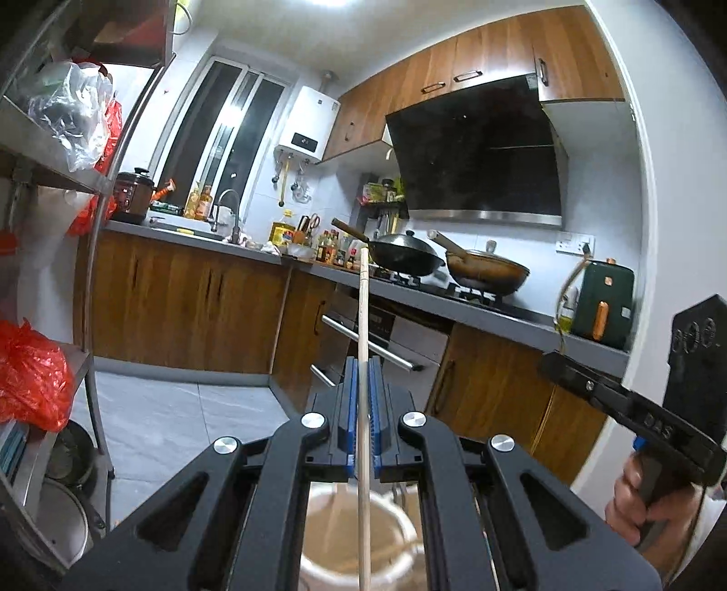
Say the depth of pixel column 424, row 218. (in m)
1.497 metres.
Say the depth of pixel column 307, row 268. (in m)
1.292 metres.
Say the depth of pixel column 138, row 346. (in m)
1.089 metres.
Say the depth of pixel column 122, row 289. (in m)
0.995 metres.
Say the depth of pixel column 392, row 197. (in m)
1.606 metres.
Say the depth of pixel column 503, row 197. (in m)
1.041 metres.
